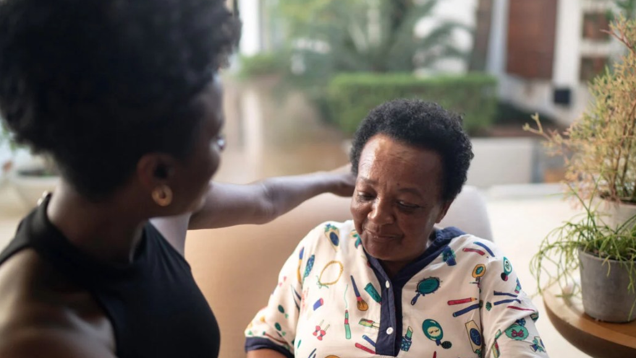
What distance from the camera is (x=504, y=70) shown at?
868 centimetres

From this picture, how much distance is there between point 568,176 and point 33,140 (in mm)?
1311

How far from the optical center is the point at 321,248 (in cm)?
140

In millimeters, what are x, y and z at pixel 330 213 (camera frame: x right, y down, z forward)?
(35, 95, 1669)

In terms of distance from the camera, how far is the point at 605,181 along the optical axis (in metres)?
1.56

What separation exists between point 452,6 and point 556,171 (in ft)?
12.3

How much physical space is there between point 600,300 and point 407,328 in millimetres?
513

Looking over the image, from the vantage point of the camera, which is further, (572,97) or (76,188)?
(572,97)

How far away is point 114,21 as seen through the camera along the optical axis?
0.66 m

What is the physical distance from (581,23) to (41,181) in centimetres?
536

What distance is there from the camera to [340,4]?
7.44 meters

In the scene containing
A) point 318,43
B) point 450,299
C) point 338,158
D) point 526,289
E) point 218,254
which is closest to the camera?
point 450,299

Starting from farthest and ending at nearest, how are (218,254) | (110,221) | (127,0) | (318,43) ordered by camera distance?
(318,43)
(218,254)
(110,221)
(127,0)

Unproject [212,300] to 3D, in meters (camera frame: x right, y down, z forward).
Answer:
(-0.27, 0.32, 1.59)

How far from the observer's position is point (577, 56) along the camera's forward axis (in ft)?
21.2

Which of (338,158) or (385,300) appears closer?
(385,300)

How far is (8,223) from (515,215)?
3.44 metres

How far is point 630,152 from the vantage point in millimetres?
1476

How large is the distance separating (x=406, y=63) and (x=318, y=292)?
6545mm

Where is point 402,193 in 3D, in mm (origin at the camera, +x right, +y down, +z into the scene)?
(169, 29, 1233)

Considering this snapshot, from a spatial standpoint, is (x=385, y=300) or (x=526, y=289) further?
(x=526, y=289)

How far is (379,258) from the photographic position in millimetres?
1286

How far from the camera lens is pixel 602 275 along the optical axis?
140cm
